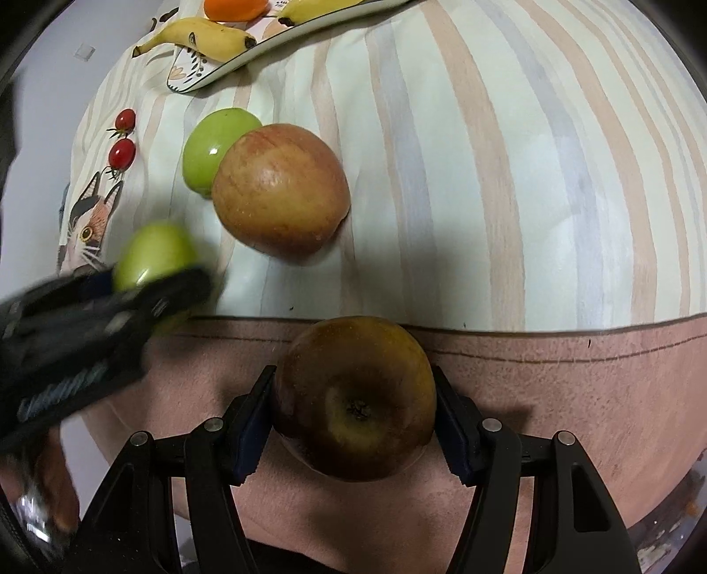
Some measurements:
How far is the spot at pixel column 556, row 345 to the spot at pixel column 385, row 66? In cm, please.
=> 14.7 centimetres
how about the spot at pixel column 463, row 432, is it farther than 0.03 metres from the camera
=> Yes
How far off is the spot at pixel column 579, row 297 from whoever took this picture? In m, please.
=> 0.072 metres
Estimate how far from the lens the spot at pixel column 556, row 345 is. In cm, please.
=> 8.4 centimetres
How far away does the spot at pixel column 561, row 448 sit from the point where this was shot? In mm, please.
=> 55 millimetres
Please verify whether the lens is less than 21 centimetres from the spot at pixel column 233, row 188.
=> Yes
